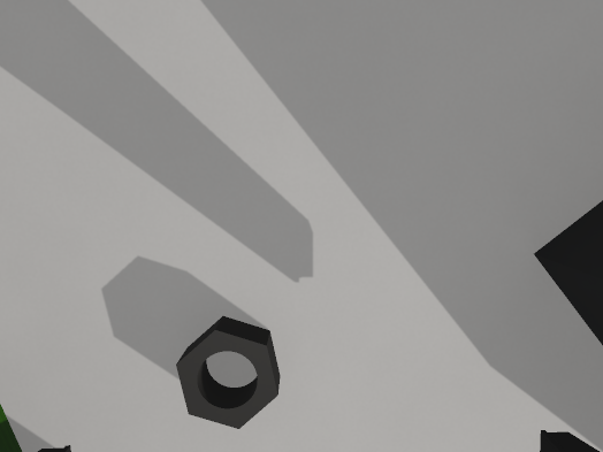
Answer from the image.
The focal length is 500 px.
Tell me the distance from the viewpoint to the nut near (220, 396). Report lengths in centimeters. 11.0 centimeters
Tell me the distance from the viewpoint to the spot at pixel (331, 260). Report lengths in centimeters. 11.2 centimeters
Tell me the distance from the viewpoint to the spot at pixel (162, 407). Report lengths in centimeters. 11.6 centimeters
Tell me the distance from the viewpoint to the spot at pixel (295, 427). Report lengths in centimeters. 11.7 centimeters
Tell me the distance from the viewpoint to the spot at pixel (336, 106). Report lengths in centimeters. 10.8 centimeters
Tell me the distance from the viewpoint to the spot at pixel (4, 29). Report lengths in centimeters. 10.7 centimeters
